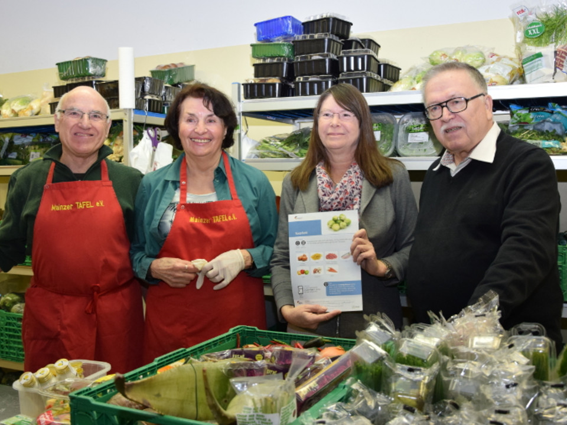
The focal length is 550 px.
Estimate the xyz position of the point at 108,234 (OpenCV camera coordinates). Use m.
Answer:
(-0.78, 0.10, 2.45)

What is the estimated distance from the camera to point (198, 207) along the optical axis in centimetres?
239

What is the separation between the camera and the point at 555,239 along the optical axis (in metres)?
1.79

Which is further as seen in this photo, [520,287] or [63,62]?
[63,62]

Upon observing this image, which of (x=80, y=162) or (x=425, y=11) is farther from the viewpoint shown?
(x=425, y=11)

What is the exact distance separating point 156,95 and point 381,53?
5.22 feet

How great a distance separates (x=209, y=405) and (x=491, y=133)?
56.8 inches

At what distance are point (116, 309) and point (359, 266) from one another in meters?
1.12

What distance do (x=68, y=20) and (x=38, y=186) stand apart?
10.5 feet

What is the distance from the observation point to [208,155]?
2446 millimetres

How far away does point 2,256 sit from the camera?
2516 millimetres

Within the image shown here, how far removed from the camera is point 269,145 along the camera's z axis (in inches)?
130

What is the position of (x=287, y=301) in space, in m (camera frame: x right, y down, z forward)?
(0.02, 0.37, 2.28)

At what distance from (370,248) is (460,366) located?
101 centimetres

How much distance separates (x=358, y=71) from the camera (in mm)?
3115

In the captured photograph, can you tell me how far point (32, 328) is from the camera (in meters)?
2.51

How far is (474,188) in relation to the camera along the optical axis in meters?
1.95

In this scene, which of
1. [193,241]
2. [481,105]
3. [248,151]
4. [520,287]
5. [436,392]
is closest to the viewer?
[436,392]

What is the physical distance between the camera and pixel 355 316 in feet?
7.58

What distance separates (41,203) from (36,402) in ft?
3.68

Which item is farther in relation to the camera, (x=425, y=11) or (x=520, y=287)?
(x=425, y=11)

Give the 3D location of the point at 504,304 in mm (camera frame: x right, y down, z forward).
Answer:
(631, 263, 1582)

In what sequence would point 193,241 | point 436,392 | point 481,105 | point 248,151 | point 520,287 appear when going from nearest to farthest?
1. point 436,392
2. point 520,287
3. point 481,105
4. point 193,241
5. point 248,151
